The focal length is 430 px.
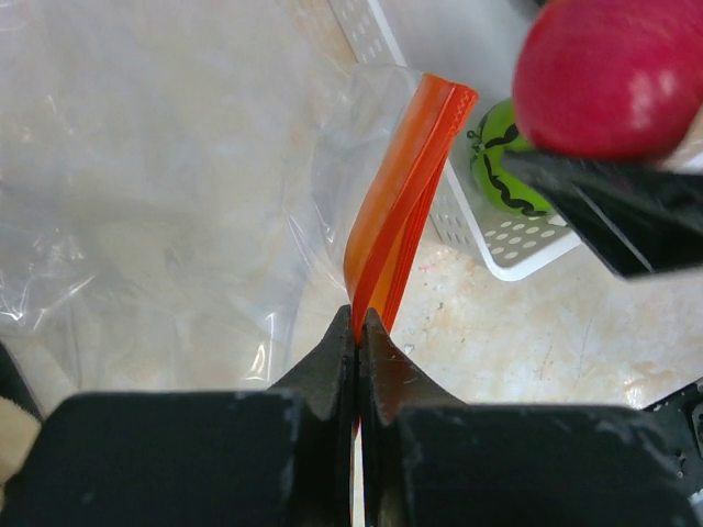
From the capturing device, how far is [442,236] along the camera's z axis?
0.331m

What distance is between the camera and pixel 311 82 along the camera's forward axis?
298 millimetres

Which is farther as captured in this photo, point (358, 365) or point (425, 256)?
point (425, 256)

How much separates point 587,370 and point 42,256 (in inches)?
17.54

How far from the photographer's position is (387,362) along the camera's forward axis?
0.095 meters

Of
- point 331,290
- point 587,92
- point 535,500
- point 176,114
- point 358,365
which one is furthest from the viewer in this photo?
point 331,290

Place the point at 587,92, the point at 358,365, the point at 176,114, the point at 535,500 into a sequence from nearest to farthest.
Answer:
the point at 535,500 < the point at 358,365 < the point at 587,92 < the point at 176,114

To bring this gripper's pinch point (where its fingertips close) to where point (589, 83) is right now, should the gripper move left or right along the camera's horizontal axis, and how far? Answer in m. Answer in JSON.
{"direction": "right", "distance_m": 0.081}

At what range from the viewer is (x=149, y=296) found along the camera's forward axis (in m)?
0.298

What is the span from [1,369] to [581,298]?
1.456ft

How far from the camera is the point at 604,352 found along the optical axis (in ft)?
1.289

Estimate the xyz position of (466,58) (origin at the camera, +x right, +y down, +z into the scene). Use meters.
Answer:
(0.081, -0.153, 0.317)

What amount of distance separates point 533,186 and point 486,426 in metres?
0.186

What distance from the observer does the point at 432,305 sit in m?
0.347

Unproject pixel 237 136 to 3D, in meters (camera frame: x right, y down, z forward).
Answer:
(-0.082, -0.087, 0.293)

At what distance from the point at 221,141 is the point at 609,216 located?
0.237 metres

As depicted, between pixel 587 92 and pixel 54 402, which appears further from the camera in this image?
pixel 54 402

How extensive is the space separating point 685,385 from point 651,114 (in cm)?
39.6

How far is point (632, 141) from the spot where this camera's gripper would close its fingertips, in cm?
11.7

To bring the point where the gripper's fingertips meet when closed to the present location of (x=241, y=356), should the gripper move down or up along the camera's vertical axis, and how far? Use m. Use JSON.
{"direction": "down", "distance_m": 0.049}

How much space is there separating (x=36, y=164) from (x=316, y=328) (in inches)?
8.45

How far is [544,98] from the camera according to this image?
16.3 centimetres

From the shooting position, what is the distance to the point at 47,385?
29.2 centimetres

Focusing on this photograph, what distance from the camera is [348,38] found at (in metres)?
0.296

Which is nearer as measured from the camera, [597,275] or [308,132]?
[308,132]

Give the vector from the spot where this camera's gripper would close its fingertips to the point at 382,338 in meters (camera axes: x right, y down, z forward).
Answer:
(0.006, 0.000, -0.036)

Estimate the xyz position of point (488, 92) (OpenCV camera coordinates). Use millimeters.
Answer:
(100, -130, 325)
